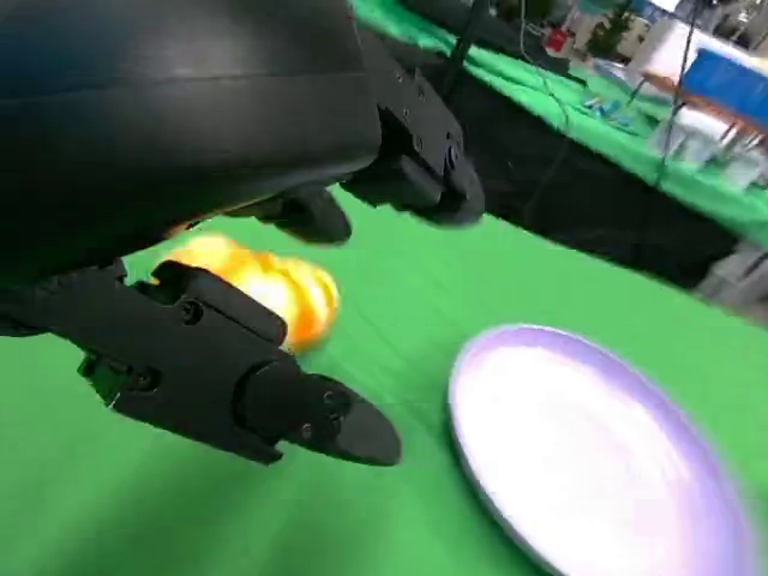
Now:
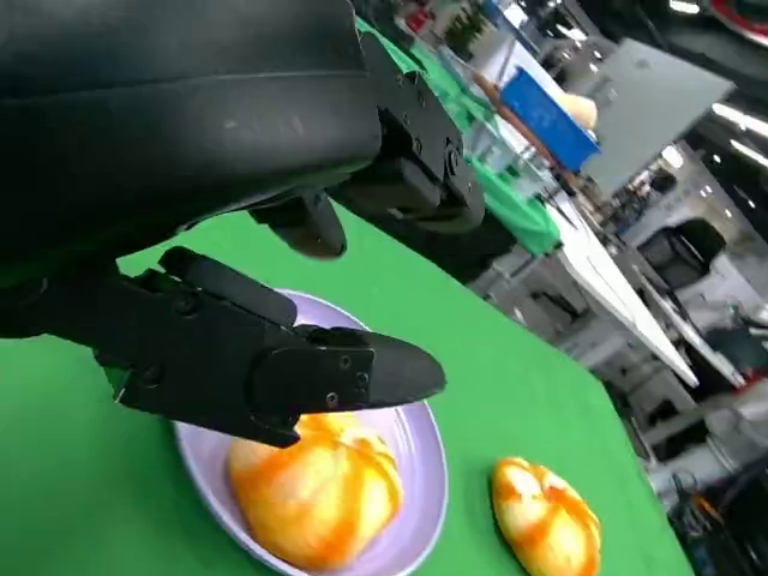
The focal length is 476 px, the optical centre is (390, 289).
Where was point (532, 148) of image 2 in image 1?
[731, 131]
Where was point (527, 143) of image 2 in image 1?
[729, 127]
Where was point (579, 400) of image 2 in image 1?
out of view
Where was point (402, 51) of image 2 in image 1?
[559, 74]
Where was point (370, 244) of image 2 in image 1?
[579, 269]
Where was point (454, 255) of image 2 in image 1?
[662, 267]
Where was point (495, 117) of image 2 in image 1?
[680, 110]
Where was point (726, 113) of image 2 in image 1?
out of view
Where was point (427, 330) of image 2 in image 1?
[665, 349]
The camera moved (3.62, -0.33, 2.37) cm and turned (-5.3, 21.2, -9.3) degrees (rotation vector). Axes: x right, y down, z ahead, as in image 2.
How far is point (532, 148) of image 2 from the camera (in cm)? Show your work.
Match in image 1: (731, 131)
Lens distortion: small
With the camera's turn undone = (731, 131) rotated by (5.3, -21.2, 9.3) degrees = (538, 149)
Parallax in x = 538 - 532 = 6 px, too small to triangulate
Depth: about 100.0 cm
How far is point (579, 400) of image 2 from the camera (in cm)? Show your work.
Match in image 1: out of view, so can't triangulate
Depth: about 69.2 cm
